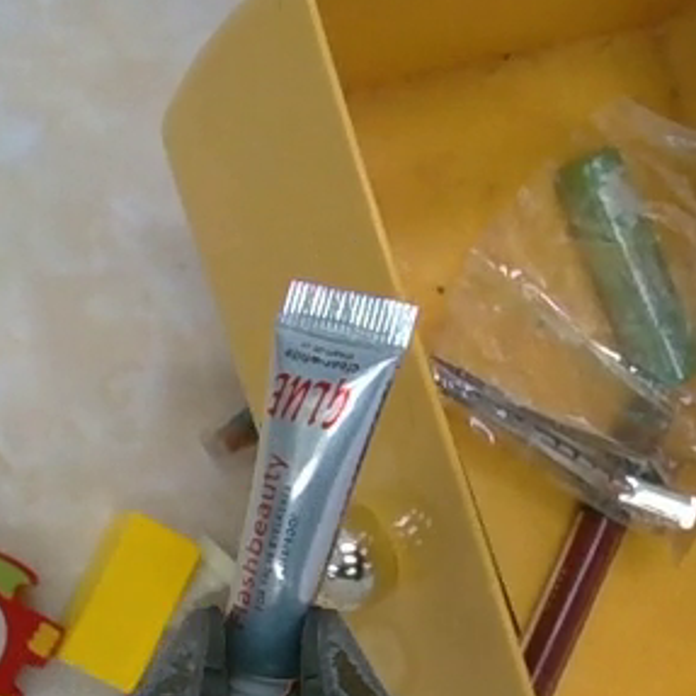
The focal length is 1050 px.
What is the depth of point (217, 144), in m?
0.226
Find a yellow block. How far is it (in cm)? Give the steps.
Location: (144, 563)
Opposite edges: (90, 672), (163, 527)
Size in the image = sqrt((163 - 90)**2 + (672 - 527)**2) = 162 px
Physical size ~ 4.9 cm
Distance from the camera = focal length * physical size / size in the image = 1050 * 4.9 / 162 = 31.8 cm
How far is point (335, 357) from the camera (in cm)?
14.0
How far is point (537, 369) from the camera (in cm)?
28.2
